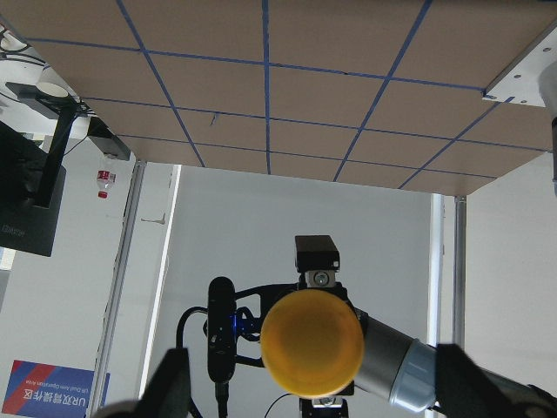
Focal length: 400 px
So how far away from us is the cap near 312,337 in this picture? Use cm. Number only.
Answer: 15.2
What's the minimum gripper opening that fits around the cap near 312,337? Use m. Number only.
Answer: 0.039
